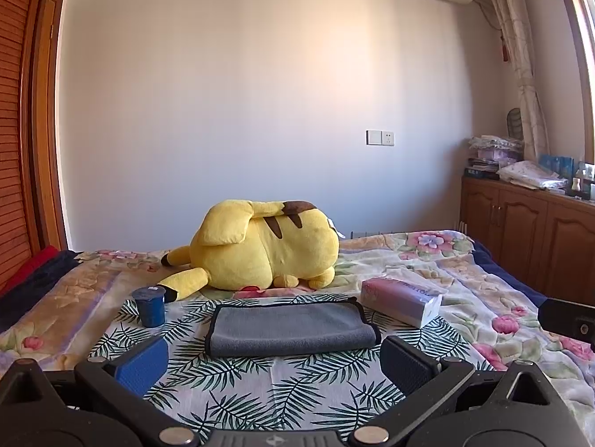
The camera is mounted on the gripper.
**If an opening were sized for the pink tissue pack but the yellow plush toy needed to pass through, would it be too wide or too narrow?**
too narrow

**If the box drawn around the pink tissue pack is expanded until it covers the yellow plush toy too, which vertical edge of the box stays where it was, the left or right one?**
right

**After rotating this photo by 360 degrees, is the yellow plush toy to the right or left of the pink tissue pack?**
left

